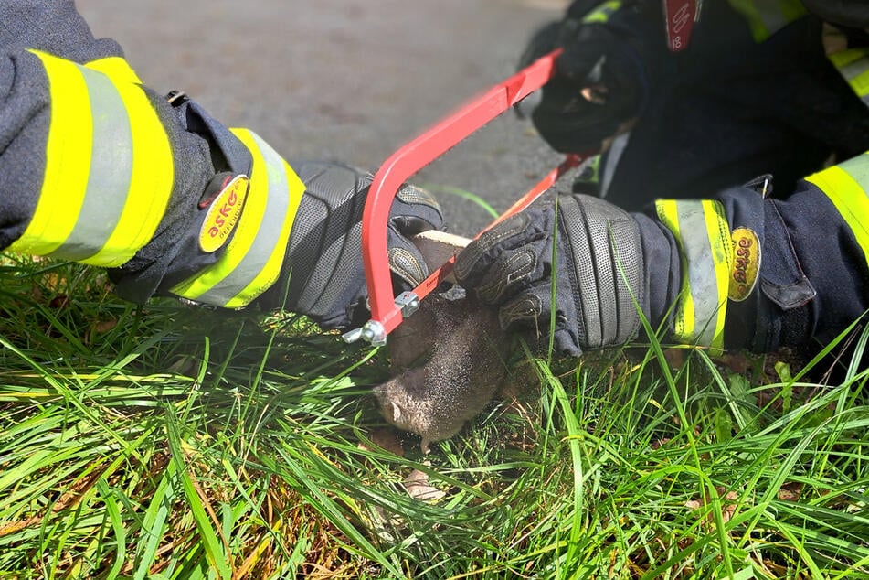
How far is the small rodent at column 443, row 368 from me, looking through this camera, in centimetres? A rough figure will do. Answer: I'd estimate 88 centimetres.
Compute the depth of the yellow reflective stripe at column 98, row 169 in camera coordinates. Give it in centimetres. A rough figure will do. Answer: 74 centimetres.
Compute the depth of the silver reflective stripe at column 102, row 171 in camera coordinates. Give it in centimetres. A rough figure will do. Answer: That's 74 centimetres.
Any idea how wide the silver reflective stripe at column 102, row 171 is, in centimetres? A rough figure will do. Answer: About 3 centimetres.
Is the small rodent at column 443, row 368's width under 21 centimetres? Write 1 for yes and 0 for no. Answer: 1
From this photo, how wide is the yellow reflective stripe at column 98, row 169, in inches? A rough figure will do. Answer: Probably around 3 inches.
